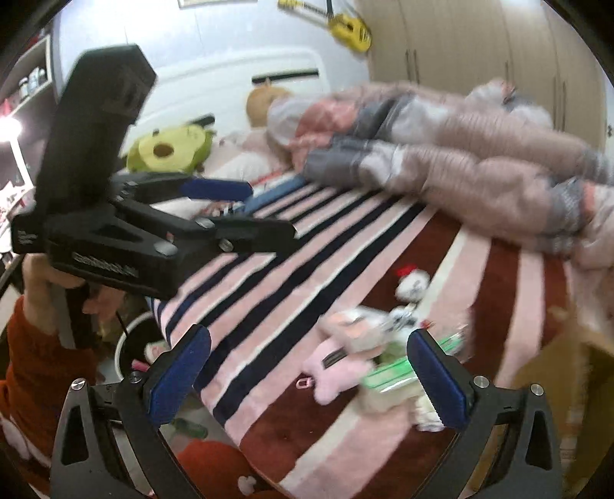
Q1. Locate the avocado plush with one point. Return JSON.
A1. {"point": [169, 147]}

Q2. Please report the distance between the lens and the pink plush. Use mm. Return JSON.
A2. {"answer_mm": 228}

